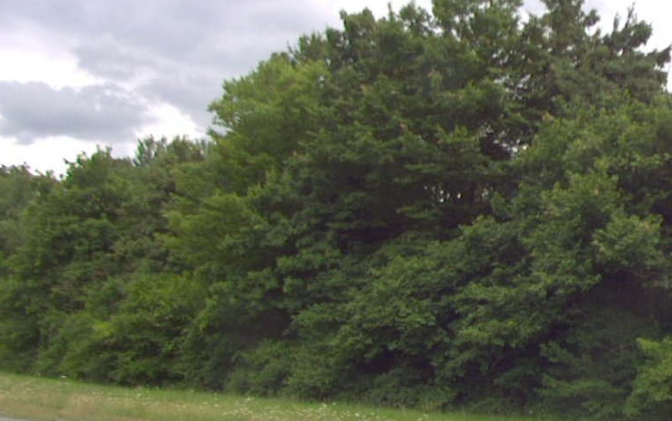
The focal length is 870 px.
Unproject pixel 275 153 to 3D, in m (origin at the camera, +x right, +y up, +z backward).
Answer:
(-1.97, 1.86, -31.38)

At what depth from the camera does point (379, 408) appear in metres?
22.6

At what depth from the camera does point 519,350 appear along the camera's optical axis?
18.8 m

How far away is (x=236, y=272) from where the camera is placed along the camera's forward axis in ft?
97.0

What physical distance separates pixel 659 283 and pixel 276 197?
13.5m

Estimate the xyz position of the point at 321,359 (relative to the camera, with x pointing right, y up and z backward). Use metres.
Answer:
(-0.40, -4.16, -25.32)

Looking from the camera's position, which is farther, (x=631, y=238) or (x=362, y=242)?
(x=362, y=242)

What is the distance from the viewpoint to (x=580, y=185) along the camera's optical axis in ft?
65.5

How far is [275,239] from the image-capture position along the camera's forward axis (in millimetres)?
28123

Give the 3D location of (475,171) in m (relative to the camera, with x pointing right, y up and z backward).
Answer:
(4.46, 1.26, -27.83)

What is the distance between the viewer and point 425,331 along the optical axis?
70.5ft

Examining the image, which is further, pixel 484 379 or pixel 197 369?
pixel 197 369

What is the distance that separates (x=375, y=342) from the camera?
23054 millimetres

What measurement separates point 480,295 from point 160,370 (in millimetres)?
16917

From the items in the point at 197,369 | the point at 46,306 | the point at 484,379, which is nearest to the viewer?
the point at 484,379

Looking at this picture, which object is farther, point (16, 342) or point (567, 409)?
point (16, 342)

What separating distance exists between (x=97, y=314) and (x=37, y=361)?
194 inches

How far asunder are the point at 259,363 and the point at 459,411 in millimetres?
8555

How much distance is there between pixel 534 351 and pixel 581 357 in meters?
2.57

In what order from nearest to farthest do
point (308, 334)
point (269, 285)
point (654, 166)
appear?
point (654, 166) → point (308, 334) → point (269, 285)

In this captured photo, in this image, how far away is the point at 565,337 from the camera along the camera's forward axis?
61.2 ft

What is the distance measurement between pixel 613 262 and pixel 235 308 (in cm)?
1520

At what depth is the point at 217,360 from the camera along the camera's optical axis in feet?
101
